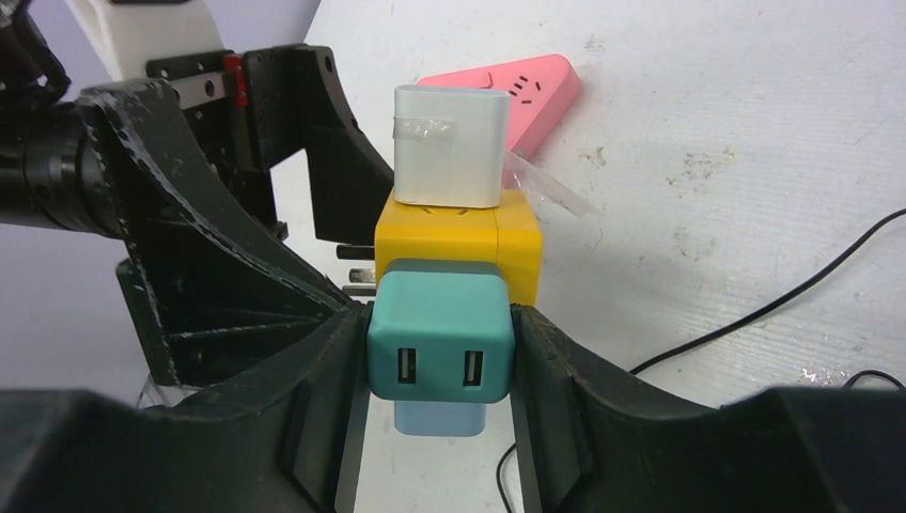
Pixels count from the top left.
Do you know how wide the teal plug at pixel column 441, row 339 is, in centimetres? 3.8
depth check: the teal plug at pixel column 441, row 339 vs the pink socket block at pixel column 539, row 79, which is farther pink socket block
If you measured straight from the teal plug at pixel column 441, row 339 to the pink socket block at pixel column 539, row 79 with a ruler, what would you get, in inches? 10.5
